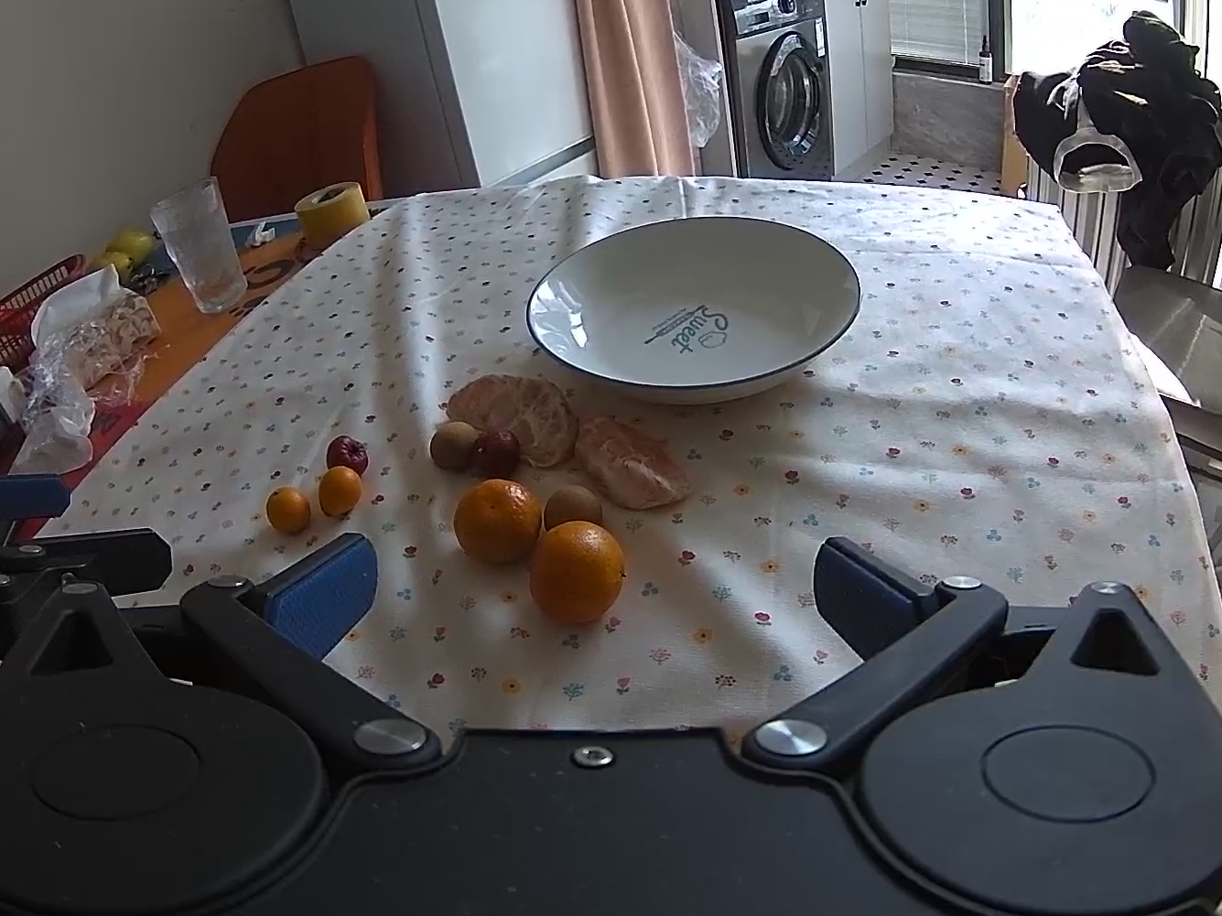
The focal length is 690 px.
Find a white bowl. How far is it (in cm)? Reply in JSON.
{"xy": [686, 311], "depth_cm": 45.7}
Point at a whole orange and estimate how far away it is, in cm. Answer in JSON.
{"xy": [579, 558], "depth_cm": 26.6}
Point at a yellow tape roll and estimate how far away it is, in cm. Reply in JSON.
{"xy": [330, 211], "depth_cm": 69.9}
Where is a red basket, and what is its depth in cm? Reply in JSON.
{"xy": [10, 348], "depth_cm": 59.5}
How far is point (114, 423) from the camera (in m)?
0.49
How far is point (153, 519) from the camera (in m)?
0.38
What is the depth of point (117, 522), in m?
0.38
